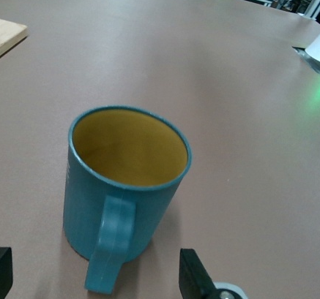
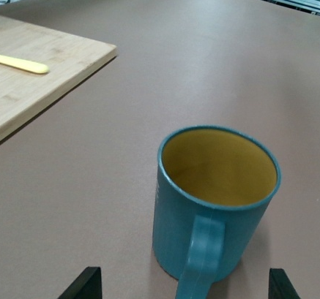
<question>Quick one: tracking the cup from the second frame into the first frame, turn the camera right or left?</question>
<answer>Left</answer>
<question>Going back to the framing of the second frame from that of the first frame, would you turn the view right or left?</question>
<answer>Left</answer>
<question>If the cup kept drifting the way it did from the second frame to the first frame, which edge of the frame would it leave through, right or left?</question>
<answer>Left</answer>
